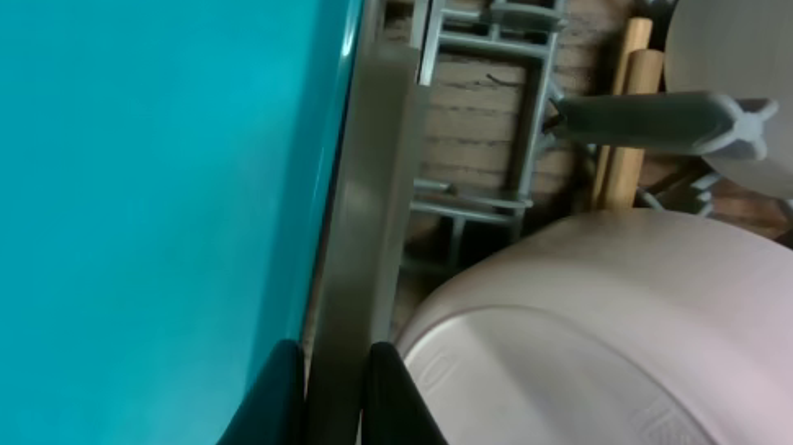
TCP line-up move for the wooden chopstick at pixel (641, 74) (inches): 3 to the right and 1 up
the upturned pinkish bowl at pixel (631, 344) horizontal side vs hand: right
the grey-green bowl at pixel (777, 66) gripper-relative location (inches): 4 to the right, 2 up and 1 forward
